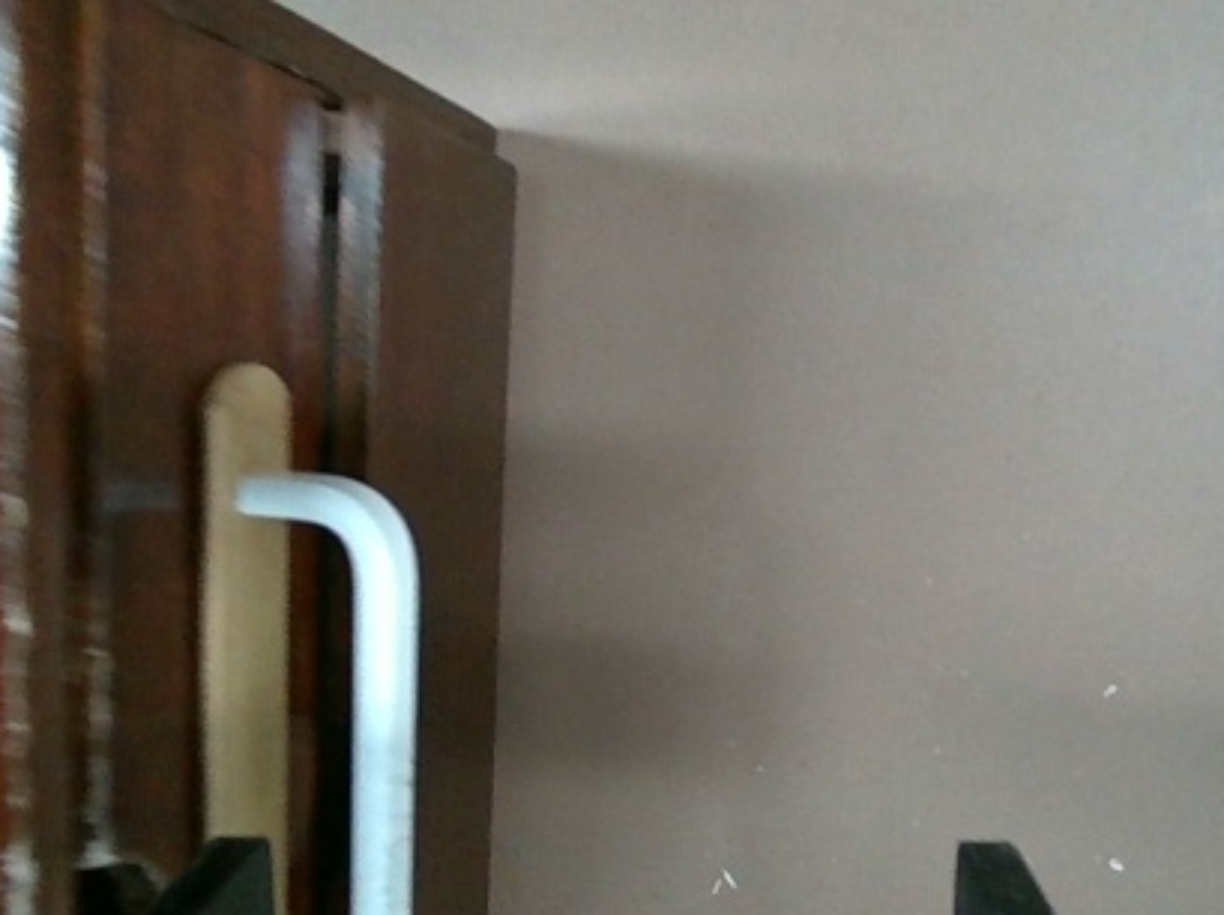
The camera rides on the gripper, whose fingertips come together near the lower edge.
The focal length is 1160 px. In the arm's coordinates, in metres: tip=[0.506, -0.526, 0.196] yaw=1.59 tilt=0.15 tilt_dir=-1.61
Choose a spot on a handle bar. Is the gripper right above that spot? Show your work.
Handle bar: at (372, 811)
Spot straight below the gripper: (753, 610)
Offset right in the image ≈ -0.058 m
Offset up in the image ≈ -0.009 m
Image right, in the arm's axes = (cos(yaw), sin(yaw)) = (cos(1.59), sin(1.59)) = (-0.019, 1.000)
Image up, in the arm's axes = (-sin(yaw), cos(yaw)) = (-1.000, -0.019)
Move = offset right * image right + offset up * image up = -0.058 * (-0.019, 1.000) + (-0.009) * (-1.000, -0.019) = (0.010, -0.058) m
Target = tip + move = (0.506, -0.526) + (0.010, -0.058) = (0.516, -0.584) m
Distance to move = sqrt(0.010^2 + (-0.058)^2) = 0.059 m
Lined up (within 0.02 m)? 0.059 >= 0.02, so no
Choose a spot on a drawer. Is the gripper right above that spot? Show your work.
Drawer: at (213, 632)
Spot straight below the gripper: (753, 610)
Offset right in the image ≈ -0.084 m
Offset up in the image ≈ 0.028 m
Image right, in the arm's axes = (cos(yaw), sin(yaw)) = (cos(1.59), sin(1.59)) = (-0.019, 1.000)
Image up, in the arm's axes = (-sin(yaw), cos(yaw)) = (-1.000, -0.019)
Move = offset right * image right + offset up * image up = -0.084 * (-0.019, 1.000) + 0.028 * (-1.000, -0.019) = (-0.026, -0.085) m
Target = tip + move = (0.506, -0.526) + (-0.026, -0.085) = (0.480, -0.611) m
Distance to move = sqrt((-0.026)^2 + (-0.085)^2) = 0.089 m
Lined up (within 0.02 m)? 0.089 >= 0.02, so no
